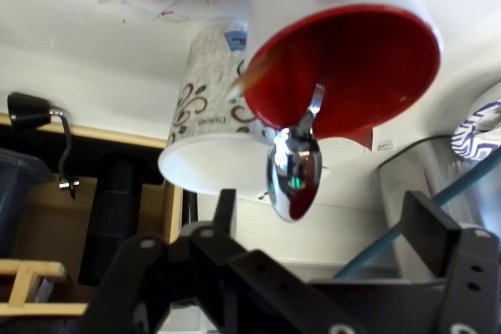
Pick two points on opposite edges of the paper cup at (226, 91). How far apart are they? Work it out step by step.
Physical size ≈ 12.7 cm
Endpoints: (209, 194), (238, 22)
Size in the image = sqrt((238 - 209)^2 + (194 - 22)^2) = 174 px
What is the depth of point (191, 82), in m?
0.22
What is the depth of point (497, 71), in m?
0.31
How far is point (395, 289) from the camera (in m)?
0.09
